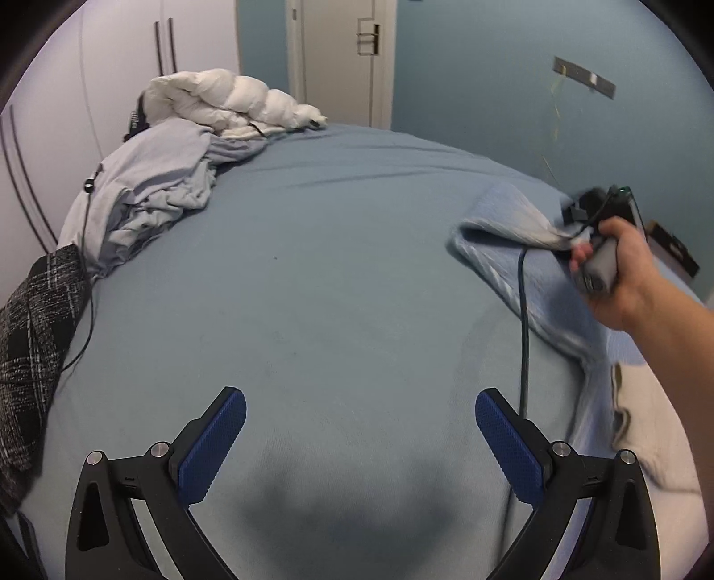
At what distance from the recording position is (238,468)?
0.18 metres

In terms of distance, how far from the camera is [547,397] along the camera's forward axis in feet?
0.73

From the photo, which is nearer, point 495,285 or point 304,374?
point 304,374

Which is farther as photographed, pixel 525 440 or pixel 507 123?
pixel 507 123

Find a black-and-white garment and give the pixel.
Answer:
(31, 321)

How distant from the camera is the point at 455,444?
0.20 m

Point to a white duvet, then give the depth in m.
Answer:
(223, 102), 0.499 m

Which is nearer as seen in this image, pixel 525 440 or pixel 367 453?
pixel 525 440

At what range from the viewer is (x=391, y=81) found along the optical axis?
1293 millimetres

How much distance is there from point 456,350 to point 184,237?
43.1cm

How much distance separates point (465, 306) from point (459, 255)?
0.294ft

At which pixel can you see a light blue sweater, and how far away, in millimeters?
(535, 303), 291 millimeters

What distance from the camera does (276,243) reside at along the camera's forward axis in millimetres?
356

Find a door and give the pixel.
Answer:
(343, 57)

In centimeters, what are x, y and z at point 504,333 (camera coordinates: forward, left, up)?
(27.2, -15.6, -2.9)

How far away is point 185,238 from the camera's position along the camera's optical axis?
1.223 ft

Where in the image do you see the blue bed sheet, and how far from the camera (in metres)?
(334, 268), 0.328 metres

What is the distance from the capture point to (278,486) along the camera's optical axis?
178 mm

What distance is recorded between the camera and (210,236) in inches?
14.62

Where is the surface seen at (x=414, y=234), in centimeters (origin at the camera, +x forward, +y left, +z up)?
(37.4, -7.4, 10.2)

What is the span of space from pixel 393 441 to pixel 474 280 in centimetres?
21.4

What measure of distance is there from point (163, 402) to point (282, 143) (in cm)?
68.4

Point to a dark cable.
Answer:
[525,334]
